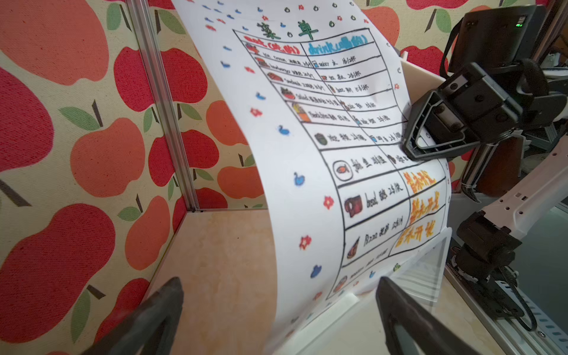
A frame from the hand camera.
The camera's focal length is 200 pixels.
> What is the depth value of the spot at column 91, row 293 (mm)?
331mm
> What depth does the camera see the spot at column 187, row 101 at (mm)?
569mm
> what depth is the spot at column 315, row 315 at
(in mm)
122mm
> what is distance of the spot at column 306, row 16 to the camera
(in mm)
185mm
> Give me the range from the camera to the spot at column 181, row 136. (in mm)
610mm
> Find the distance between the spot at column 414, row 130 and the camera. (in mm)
175mm
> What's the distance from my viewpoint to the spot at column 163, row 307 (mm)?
79mm
